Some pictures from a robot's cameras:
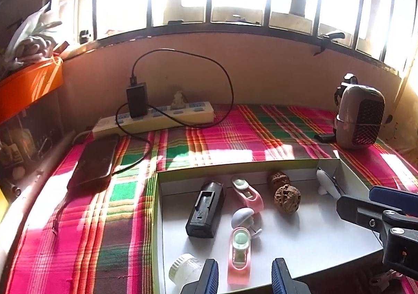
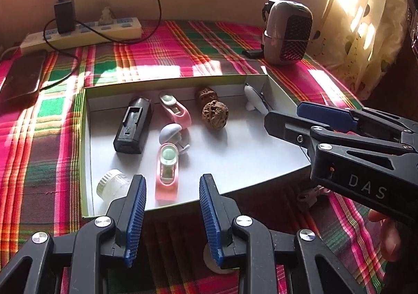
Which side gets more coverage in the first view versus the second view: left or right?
Left
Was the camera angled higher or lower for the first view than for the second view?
Higher
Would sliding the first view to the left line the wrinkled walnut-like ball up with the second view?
Yes
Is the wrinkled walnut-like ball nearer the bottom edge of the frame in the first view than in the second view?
Yes
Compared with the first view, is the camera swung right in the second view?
Yes
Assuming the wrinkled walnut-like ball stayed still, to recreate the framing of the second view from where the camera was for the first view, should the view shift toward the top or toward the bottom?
Toward the bottom
